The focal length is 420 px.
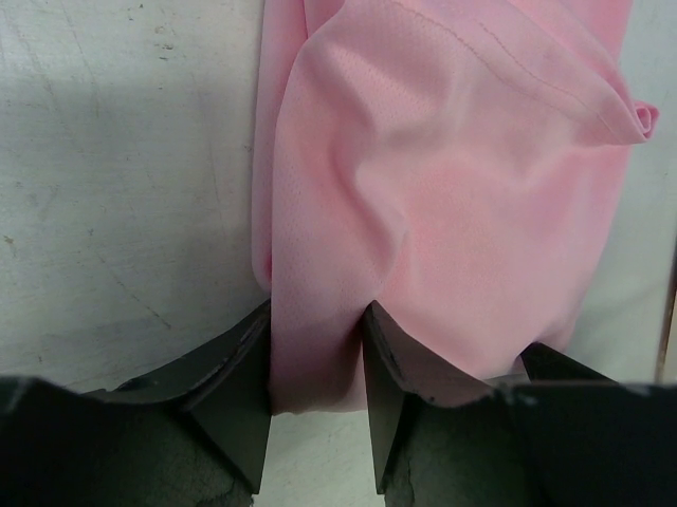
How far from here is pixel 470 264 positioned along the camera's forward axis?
182 millimetres

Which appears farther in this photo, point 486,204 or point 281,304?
point 486,204

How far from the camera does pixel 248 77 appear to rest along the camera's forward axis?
131 mm

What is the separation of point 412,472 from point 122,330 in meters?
0.10

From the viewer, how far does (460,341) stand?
18.7 centimetres

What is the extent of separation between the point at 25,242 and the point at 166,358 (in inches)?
2.05

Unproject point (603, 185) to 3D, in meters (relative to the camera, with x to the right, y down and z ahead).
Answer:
(0.156, -0.043, 0.240)

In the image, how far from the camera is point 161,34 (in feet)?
0.38

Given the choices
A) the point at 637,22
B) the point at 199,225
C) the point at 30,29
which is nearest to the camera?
the point at 30,29

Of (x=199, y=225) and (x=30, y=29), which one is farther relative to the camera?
(x=199, y=225)

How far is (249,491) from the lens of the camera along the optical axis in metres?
0.10

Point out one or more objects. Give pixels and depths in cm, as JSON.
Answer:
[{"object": "cloth", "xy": [455, 180], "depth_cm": 17.0}]

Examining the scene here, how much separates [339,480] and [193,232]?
0.434 ft

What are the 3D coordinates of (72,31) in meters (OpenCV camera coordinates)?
(-0.066, -0.057, 0.103)

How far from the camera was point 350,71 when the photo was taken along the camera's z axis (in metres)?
0.11

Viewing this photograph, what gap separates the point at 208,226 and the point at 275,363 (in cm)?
4.8

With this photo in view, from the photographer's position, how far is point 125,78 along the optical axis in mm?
112

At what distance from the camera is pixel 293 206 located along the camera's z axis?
0.401 ft
